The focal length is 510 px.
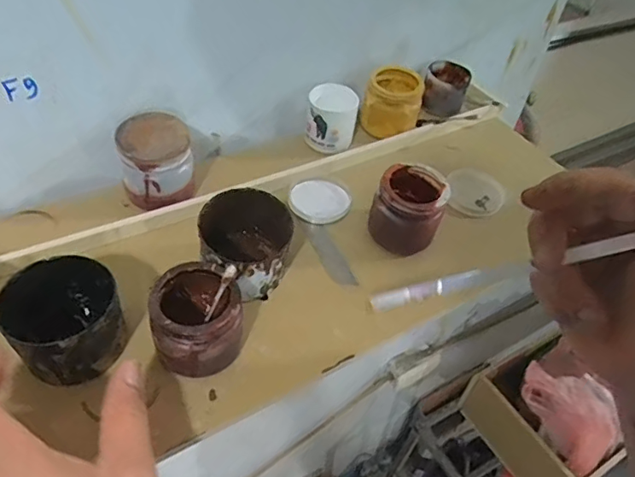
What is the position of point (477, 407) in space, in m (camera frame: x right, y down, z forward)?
(0.329, 0.347, 1.039)

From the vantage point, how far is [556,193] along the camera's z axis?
251mm

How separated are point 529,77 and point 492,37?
155mm

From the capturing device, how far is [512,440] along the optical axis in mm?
1013

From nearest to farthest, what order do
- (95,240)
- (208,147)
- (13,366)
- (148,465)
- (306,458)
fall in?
(148,465) < (13,366) < (95,240) < (208,147) < (306,458)

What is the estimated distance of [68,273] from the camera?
345 mm

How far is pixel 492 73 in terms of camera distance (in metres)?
0.665

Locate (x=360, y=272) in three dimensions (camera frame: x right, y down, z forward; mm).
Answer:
(34, 27, 398)

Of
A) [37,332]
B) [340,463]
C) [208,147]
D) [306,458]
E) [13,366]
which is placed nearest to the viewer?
[13,366]

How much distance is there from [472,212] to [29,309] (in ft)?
1.168

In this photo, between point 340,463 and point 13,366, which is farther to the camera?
point 340,463

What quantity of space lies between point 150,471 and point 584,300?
23.7 centimetres

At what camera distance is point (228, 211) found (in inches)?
15.68

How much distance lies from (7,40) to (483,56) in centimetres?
51.2

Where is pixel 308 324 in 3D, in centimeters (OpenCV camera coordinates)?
(-0.7, 6.3, 36.9)

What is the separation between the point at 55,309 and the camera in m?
0.339

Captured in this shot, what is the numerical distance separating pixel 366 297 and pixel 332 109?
18.3 centimetres

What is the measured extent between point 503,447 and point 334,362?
0.855 meters

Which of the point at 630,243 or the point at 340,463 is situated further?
the point at 340,463

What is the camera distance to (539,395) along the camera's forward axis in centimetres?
96.8

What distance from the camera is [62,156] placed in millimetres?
397

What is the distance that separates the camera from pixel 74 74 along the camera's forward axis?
366 mm
